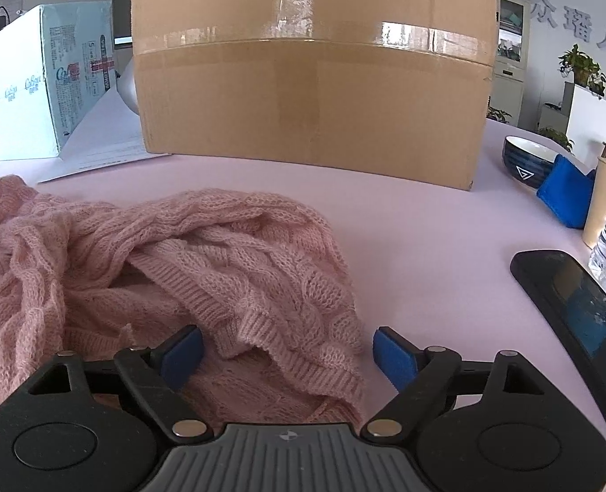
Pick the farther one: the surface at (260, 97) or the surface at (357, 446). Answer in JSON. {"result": "surface at (260, 97)"}
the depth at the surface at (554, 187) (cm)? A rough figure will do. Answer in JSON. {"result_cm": 27}
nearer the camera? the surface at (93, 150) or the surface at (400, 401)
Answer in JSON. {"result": "surface at (400, 401)"}
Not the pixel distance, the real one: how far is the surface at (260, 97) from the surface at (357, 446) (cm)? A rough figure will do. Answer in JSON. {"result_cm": 35}
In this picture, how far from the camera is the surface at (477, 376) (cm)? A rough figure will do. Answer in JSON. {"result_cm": 8}
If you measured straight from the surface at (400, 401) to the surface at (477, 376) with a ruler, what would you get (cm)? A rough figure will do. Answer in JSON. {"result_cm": 3}
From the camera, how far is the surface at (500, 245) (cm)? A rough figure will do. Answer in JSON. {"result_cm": 25}
